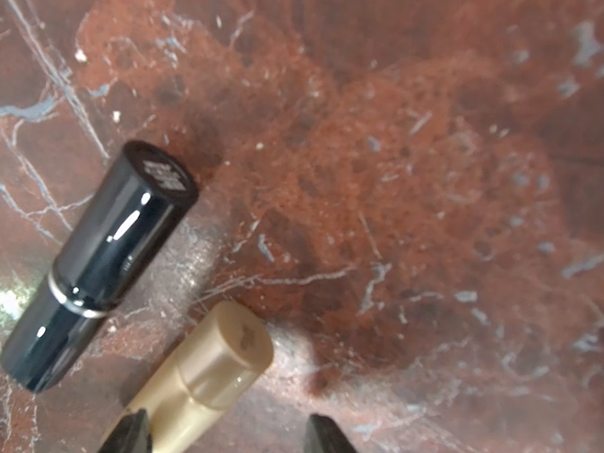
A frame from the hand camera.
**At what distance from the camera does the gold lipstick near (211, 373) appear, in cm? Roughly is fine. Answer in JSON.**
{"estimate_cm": 9}

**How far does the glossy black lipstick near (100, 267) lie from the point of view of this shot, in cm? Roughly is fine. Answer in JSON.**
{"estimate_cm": 8}

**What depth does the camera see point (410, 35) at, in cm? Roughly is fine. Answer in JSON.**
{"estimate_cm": 8}

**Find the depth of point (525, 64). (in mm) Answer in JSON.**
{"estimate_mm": 79}

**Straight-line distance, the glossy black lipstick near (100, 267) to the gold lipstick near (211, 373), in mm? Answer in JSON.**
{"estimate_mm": 38}

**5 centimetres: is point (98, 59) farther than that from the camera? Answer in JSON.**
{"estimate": true}

